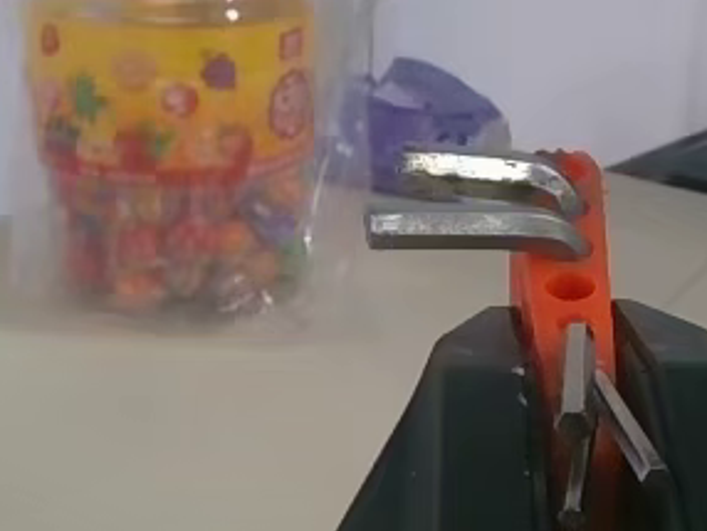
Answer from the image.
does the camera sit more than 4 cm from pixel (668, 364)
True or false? True.
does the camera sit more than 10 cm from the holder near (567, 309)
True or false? False.
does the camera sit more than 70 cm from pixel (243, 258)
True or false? False.
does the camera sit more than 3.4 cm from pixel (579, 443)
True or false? True.
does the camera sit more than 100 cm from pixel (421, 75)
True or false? False.
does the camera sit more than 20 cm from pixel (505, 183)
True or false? False.
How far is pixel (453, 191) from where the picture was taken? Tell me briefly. The distance from the camera to pixel (453, 191) is 9.1 cm.
